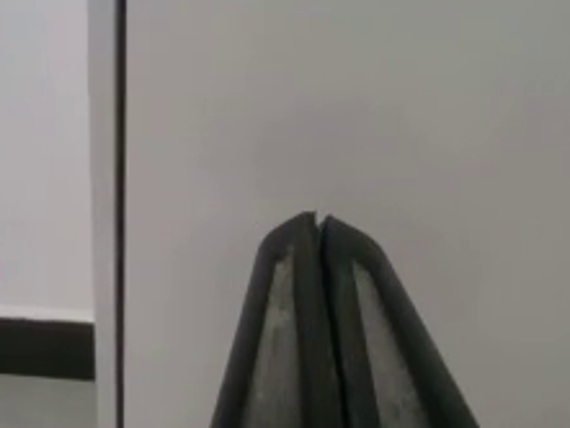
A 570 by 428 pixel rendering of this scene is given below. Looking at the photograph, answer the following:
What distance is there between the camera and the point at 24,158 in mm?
694

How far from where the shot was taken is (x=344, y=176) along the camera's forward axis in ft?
1.146

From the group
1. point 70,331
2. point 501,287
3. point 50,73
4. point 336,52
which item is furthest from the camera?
point 70,331

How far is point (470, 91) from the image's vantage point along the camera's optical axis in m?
0.329

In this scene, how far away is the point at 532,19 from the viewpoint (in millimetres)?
313

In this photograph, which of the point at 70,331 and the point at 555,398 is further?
the point at 70,331

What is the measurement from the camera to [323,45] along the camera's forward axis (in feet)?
1.024

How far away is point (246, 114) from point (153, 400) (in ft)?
0.583

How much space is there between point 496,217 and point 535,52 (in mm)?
78

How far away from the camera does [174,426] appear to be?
44.3cm

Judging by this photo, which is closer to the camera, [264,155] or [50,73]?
[264,155]

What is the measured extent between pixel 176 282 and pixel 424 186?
0.117 metres

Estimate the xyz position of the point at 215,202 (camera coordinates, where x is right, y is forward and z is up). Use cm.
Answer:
(-3.0, 35.2, 0.5)

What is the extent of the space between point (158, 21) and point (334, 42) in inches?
2.50

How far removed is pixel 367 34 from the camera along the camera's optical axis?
31.1 centimetres

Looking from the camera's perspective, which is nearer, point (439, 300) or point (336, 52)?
point (336, 52)

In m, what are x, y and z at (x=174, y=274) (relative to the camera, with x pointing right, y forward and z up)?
(-0.050, 0.375, -0.027)

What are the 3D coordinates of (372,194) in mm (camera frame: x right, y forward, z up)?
(36, 356, 8)

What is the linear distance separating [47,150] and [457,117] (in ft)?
1.446

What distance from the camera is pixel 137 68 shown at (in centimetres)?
31.1

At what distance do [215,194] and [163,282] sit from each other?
0.179 feet

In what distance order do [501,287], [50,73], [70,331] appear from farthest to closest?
[70,331] > [50,73] > [501,287]

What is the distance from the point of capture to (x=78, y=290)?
0.782 m
